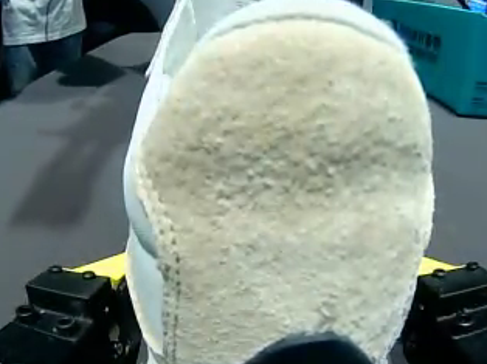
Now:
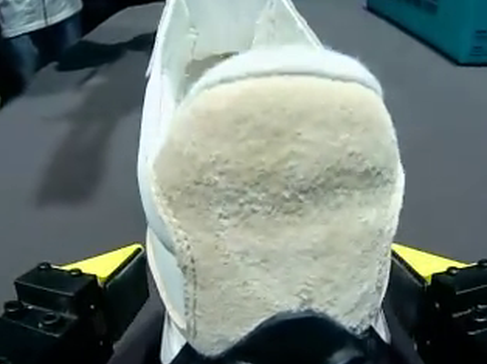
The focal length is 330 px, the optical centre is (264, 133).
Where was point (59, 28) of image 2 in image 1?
[60, 44]
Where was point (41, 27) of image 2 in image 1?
[41, 40]
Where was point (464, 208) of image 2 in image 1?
[464, 251]
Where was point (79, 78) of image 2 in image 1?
[77, 95]
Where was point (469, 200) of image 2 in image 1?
[469, 244]
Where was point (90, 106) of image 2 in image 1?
[85, 122]
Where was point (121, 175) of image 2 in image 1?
[110, 193]
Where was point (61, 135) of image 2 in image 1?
[51, 146]
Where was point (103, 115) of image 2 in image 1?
[97, 132]
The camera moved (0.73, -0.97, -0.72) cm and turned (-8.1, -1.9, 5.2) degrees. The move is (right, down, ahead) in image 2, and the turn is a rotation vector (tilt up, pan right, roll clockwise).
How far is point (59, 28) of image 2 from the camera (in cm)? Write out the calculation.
Match in image 1: (60, 44)
Lens distortion: too large to triangulate
Depth ≈ 105.5 cm
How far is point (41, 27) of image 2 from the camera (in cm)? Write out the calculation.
Match in image 1: (41, 40)
Lens distortion: too large to triangulate
Depth ≈ 100.1 cm
